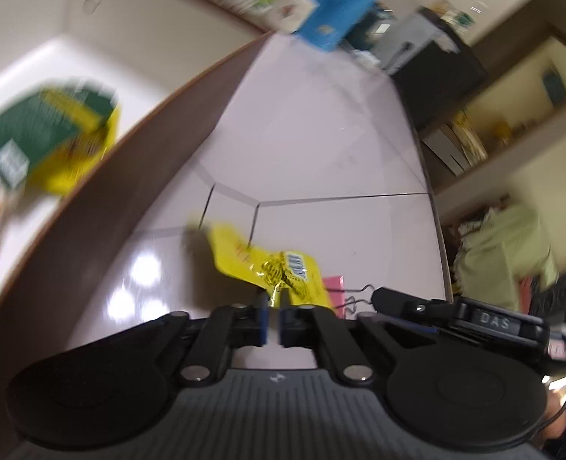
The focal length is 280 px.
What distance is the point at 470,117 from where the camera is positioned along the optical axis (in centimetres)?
315.5

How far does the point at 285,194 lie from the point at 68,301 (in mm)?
213

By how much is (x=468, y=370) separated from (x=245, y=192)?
221 millimetres

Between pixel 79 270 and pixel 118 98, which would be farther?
pixel 118 98

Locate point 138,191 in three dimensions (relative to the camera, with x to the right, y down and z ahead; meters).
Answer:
(-0.073, -0.019, 0.126)

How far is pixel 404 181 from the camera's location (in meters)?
0.443

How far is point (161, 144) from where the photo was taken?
0.372 ft

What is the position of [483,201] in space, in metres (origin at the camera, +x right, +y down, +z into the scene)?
(1.539, -0.213, 1.718)

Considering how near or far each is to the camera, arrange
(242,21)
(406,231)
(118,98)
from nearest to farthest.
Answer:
(242,21) < (118,98) < (406,231)

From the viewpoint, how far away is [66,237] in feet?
0.215

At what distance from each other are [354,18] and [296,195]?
18.53 inches

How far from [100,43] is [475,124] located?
4.656 meters

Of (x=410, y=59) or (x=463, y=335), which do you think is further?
(x=410, y=59)

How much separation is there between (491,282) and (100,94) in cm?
204.5

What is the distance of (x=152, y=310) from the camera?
0.163m

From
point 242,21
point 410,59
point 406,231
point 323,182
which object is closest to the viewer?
point 242,21

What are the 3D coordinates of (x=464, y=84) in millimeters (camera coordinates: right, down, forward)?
(706, -555, 792)

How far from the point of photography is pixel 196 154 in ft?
0.763

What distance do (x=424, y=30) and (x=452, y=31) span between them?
0.117 metres

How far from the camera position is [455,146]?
277.3 cm

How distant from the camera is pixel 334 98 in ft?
1.404

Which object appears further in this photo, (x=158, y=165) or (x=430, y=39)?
(x=430, y=39)

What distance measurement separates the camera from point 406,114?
63.7cm
